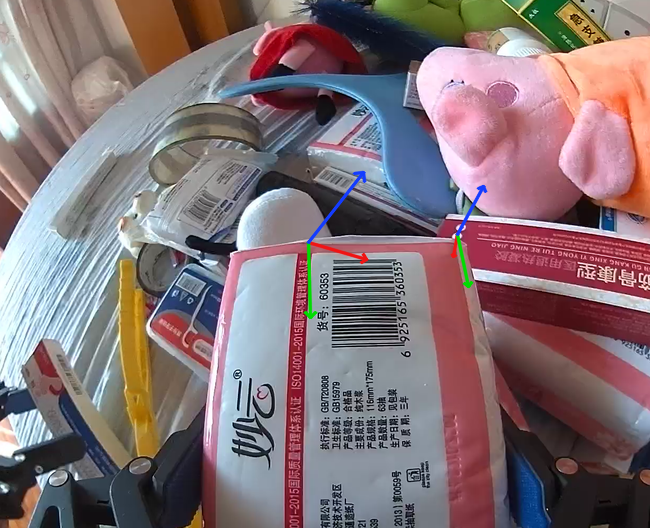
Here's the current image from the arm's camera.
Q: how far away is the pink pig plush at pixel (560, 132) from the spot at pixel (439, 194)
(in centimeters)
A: approximately 8.1cm
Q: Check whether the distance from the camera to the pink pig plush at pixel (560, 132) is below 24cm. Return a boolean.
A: true
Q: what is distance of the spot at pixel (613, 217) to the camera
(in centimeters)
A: approximately 11.9cm
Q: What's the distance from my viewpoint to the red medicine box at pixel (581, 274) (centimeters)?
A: approximately 10.2cm
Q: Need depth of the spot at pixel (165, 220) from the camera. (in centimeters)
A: approximately 19.7cm
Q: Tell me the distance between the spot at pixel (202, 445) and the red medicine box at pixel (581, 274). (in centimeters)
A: approximately 15.2cm
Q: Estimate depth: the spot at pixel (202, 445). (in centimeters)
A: approximately 8.0cm
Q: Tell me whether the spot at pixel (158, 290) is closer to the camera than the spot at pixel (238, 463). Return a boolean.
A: false
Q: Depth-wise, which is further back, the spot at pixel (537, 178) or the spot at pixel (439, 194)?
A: the spot at pixel (439, 194)
